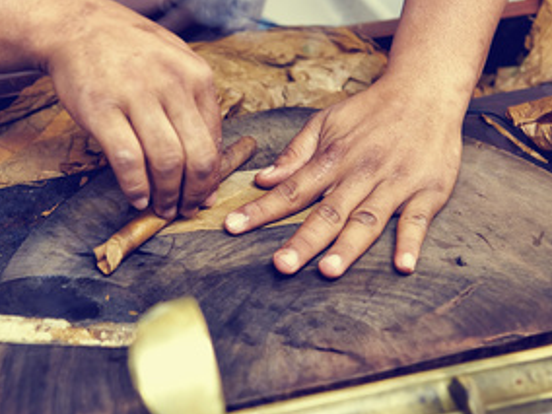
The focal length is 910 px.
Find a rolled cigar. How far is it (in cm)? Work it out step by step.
Location: (154, 220)
Edges: (98, 265), (253, 140)
Span in the image = sqrt((253 - 98)^2 + (265 - 140)^2) = 199 px
True span: about 13.9 cm
Depth = focal length * true span / span in the image = 910 * 13.9 / 199 = 63.6 cm
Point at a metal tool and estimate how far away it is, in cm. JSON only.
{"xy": [47, 313], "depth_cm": 59.4}
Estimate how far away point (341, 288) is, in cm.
61.0
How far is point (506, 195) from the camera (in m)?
0.691
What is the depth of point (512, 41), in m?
0.931
